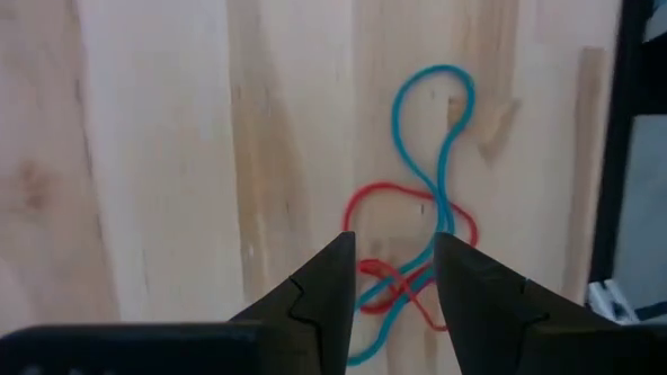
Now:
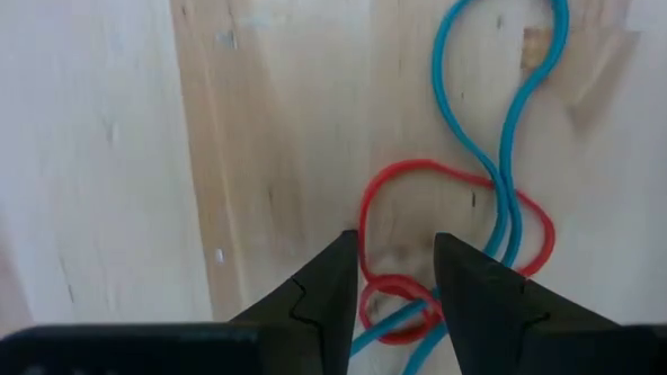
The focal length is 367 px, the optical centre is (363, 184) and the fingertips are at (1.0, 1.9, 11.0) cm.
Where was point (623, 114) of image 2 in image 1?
[515, 149]
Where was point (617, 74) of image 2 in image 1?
[509, 124]
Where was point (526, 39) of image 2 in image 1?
[450, 104]
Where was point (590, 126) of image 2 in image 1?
[495, 159]
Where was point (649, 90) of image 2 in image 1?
[530, 134]
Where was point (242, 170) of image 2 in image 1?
[269, 188]
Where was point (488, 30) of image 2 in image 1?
[426, 99]
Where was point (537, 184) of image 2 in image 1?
[464, 197]
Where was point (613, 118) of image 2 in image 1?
[509, 153]
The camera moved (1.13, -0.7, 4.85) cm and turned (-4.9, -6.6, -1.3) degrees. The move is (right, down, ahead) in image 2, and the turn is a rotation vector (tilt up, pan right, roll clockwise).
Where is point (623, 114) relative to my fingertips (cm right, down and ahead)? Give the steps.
In image 1: (515, 149)
Lens distortion: small
Without the rotation = (515, 149) rotated by (4.9, 6.6, 1.3) degrees = (571, 118)
Shift in x = 571 - 623 = -52 px
Pixels from centre = 571 - 363 = 208 px
Depth = (focal length × move right - pixels from centre × move ahead) / shift = (367 × 1.13 - 208 × 4.85) / (-52) = (414.71 - 1008.8) / (-52) = -594.09 / (-52) = 11.4 cm
Right of the camera = (x - centre x) × depth / focal length = (623 - 363) × 11.4 / 367 = 8.1 cm
Down from the camera = (y - centre y) × depth / focal length = (114 - 184) × 11.4 / 367 = -2.2 cm
Offset = (right, down, depth) - fingertips = (8.1, -2.2, 11.4) - (1.0, 1.9, 11.0) = (7.1, -4.1, 0.4) cm
Between the fingers? no
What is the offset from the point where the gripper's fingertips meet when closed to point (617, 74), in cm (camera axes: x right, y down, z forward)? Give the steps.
In image 1: (509, 124)
Lens distortion: small
Without the rotation = (509, 124) rotated by (4.9, 6.6, 1.3) degrees = (566, 91)
Shift in x = 566 - 617 = -51 px
Pixels from centre = 566 - 363 = 203 px
Depth = (focal length × move right - pixels from centre × move ahead) / shift = (367 × 1.13 - 203 × 4.85) / (-51) = (414.71 - 984.55) / (-51) = -569.84 / (-51) = 11.2 cm
Right of the camera ≈ 7.9 cm
Down from the camera ≈ -3.4 cm
Offset = (right, down, depth) - fingertips = (7.9, -3.4, 11.2) - (1.0, 1.9, 11.0) = (6.9, -5.3, 0.2) cm
Between the fingers? no
